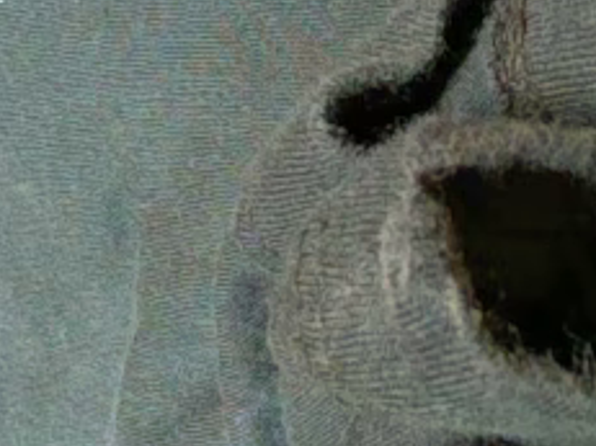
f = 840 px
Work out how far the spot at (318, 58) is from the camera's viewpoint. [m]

0.101 meters.

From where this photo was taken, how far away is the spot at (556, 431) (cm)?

Roughly 8.2 centimeters.

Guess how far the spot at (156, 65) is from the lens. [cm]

11.9 centimeters or so.

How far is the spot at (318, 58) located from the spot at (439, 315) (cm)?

About 3.6 centimeters, straight-line.

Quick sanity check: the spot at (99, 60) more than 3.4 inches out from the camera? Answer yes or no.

yes

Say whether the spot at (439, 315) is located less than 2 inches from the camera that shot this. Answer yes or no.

no

